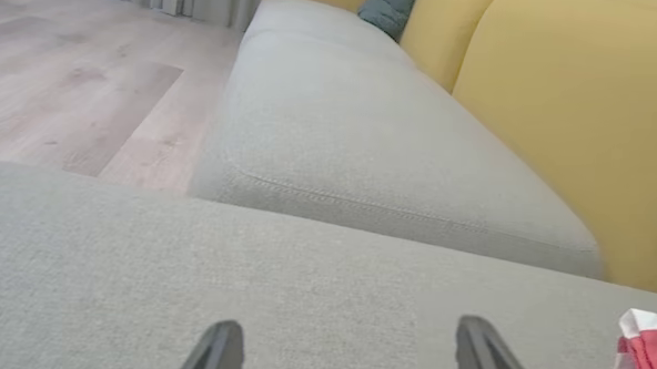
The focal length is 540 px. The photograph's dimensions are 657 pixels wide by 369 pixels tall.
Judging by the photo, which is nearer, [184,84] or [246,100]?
[246,100]

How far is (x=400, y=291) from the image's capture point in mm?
377

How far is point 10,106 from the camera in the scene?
60.70 inches

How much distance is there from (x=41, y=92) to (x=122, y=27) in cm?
127.0

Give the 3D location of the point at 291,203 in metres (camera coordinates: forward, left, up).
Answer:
(0.635, 0.042, -0.023)

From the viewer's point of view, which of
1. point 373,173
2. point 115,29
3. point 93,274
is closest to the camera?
point 93,274

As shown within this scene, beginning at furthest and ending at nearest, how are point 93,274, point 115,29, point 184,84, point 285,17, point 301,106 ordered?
point 115,29
point 184,84
point 285,17
point 301,106
point 93,274

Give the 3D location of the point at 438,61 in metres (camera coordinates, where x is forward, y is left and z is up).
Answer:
(1.833, -0.356, 0.388)

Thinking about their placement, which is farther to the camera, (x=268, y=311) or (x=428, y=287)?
(x=428, y=287)

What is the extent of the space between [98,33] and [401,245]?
252.1 centimetres

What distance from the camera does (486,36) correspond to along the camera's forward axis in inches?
60.44

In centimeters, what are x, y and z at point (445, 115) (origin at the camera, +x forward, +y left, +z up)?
(110.7, -23.2, 13.2)

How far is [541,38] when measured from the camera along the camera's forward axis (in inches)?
48.08

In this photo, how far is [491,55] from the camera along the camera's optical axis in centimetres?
147.5

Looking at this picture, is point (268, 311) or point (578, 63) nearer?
point (268, 311)

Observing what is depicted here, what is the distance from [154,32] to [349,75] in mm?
2113

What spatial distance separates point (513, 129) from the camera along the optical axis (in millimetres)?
1213

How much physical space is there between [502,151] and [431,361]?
0.752 m

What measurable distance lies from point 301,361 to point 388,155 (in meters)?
0.487

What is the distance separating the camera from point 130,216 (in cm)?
40.3

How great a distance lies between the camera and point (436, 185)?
2.335 feet

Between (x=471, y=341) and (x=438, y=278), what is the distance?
1.088ft

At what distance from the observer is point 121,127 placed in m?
1.612
